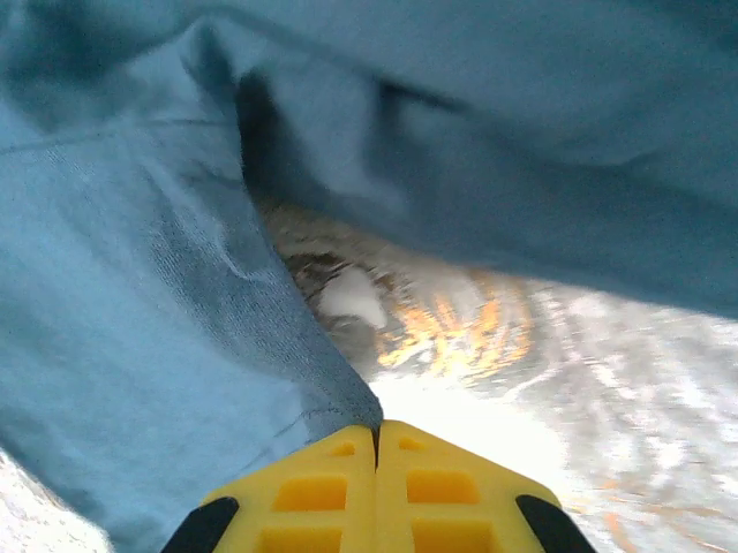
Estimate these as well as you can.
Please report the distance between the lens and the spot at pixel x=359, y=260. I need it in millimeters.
135 mm
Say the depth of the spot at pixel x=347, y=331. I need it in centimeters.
14.2 cm
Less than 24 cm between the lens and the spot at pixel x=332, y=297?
yes
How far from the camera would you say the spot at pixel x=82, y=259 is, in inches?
5.9 in
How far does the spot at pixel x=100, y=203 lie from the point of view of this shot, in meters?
0.139 m
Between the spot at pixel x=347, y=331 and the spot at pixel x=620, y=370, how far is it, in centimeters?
8.0 cm
